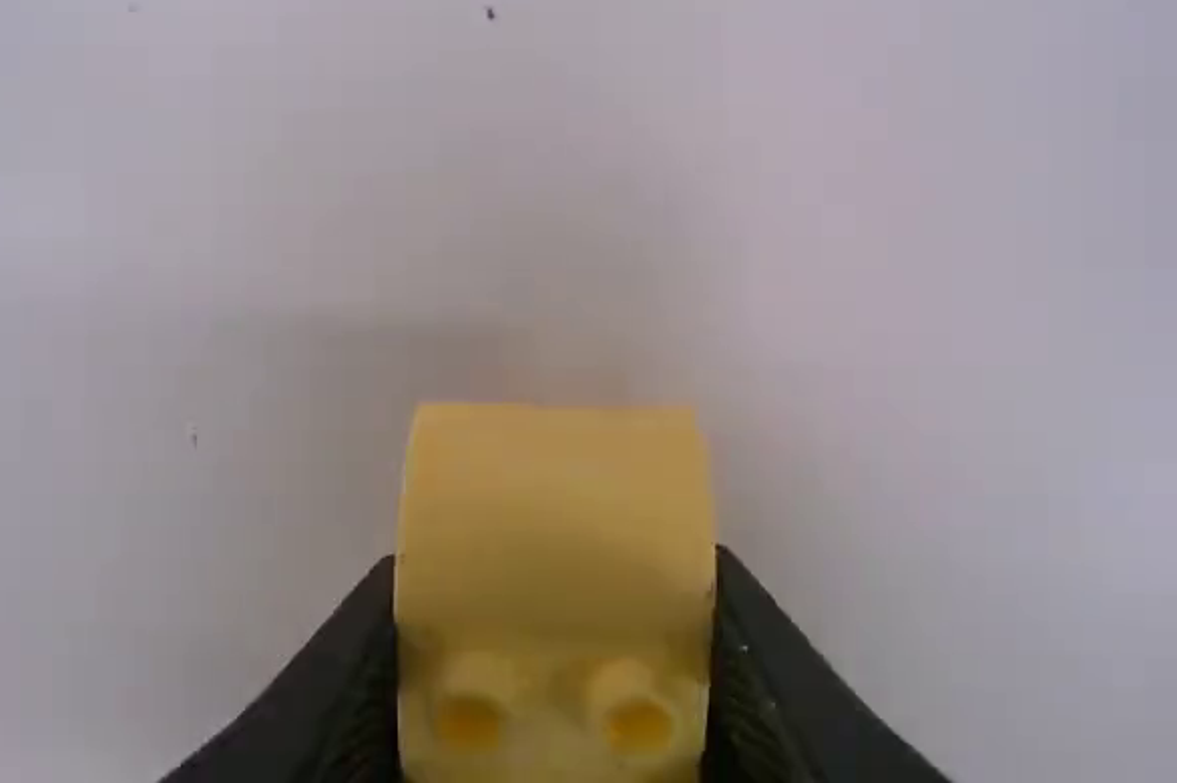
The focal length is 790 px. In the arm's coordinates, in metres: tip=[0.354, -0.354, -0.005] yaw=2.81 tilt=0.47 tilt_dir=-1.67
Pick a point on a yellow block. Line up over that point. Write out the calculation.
Yellow block: at (555, 512)
Where the gripper would land: (555, 593)
Gap right in the image: about 0.001 m
Gap up in the image: about 0.014 m
Image right, in the arm's axes = (cos(yaw), sin(yaw)) = (cos(2.81), sin(2.81)) = (-0.946, 0.326)
Image up, in the arm's axes = (-sin(yaw), cos(yaw)) = (-0.326, -0.946)
Move = gap right * image right + gap up * image up = 0.001 * (-0.946, 0.326) + 0.014 * (-0.326, -0.946) = (-0.006, -0.013) m
Target = tip + move = (0.354, -0.354) + (-0.006, -0.013) = (0.348, -0.367) m
Distance to move = sqrt((-0.006)^2 + (-0.013)^2) = 0.014 m
Lined up to begin with (within 0.02 m)? 0.014 < 0.02, so yes
